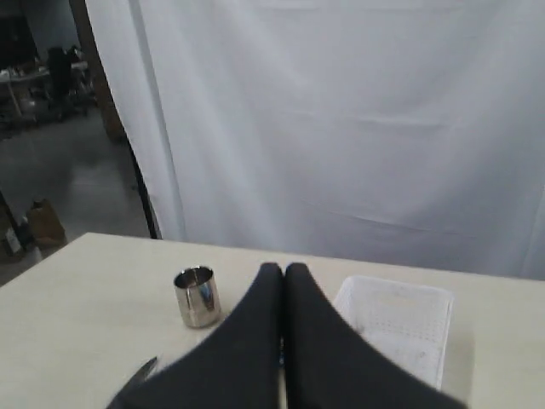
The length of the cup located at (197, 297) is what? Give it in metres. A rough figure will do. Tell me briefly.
From one end to the other, the cup located at (197, 297) is roughly 0.10 meters.

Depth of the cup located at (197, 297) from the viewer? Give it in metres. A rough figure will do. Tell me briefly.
Seen from the camera, the cup located at (197, 297) lies at a depth of 0.67 meters.

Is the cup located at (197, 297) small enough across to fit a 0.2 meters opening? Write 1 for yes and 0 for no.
1

